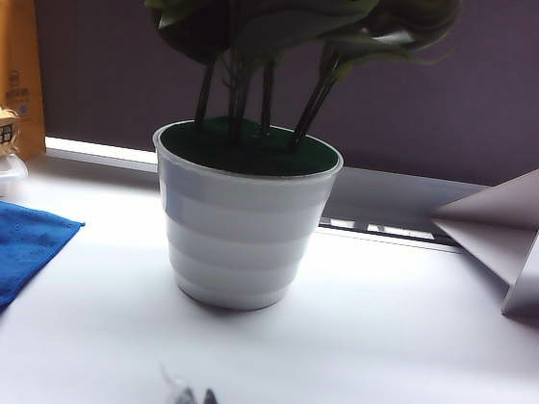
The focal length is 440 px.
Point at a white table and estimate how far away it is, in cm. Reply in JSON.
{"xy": [385, 366], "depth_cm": 34.7}
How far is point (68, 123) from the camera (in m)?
0.683
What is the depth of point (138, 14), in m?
0.600
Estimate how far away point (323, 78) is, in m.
0.335
